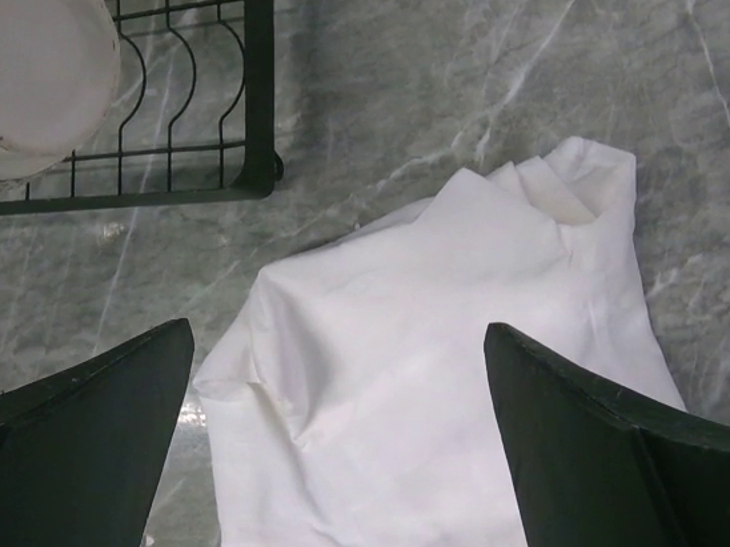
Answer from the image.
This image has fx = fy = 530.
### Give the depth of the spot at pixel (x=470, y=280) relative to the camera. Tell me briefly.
Depth: 28.4 cm.

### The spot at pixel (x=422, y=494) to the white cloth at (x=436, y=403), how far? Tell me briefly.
Around 5.6 cm, point to point.

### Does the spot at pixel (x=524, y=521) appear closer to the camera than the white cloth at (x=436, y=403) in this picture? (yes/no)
yes

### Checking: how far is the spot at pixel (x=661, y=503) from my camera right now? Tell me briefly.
That's 6.4 cm.

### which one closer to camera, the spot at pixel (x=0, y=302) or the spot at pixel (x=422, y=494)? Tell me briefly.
The closer one is the spot at pixel (x=422, y=494).

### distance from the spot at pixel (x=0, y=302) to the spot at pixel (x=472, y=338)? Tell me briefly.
~34.4 cm

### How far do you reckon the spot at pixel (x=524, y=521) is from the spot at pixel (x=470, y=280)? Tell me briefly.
Approximately 17.7 cm.

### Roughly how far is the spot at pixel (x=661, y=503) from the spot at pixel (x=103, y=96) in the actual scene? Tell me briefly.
approx 17.8 cm

